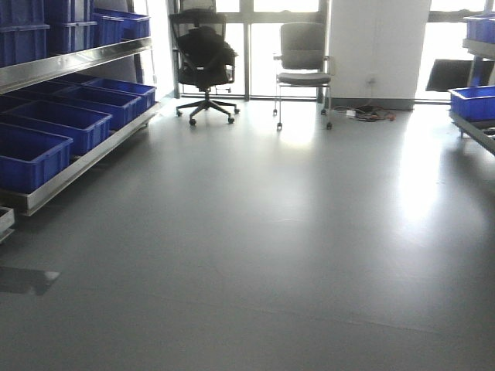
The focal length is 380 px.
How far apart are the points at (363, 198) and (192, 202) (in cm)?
95.5
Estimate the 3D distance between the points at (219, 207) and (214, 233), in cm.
22.5
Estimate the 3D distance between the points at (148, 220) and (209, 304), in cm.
72.3
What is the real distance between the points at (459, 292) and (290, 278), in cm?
62.5
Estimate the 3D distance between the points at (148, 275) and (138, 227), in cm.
39.7
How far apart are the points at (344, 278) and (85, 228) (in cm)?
122.9
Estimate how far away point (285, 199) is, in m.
2.106
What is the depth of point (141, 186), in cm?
231.0
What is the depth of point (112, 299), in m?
1.396
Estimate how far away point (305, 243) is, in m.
1.723
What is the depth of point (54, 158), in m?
1.912
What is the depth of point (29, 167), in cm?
163.2
